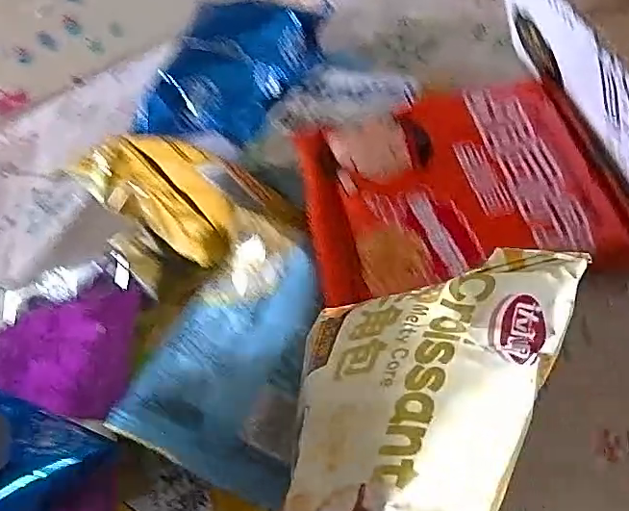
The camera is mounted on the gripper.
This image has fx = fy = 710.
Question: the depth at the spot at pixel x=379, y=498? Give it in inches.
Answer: 4.3 inches

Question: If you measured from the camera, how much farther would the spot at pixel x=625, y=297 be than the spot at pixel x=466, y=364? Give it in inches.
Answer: 3.4 inches

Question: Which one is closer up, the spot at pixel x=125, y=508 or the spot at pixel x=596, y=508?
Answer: the spot at pixel x=596, y=508

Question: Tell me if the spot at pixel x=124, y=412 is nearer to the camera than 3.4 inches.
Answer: no

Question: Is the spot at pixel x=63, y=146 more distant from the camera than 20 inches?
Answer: no

